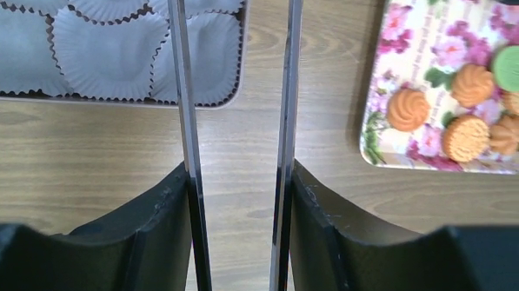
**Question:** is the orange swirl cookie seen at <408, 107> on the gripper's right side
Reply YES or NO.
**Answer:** YES

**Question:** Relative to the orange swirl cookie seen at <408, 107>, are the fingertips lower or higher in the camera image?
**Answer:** lower

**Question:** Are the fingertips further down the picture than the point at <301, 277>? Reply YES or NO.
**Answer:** NO

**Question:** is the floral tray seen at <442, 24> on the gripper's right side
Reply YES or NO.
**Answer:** YES

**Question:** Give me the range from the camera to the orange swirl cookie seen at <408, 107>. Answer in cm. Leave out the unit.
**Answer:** 31.5

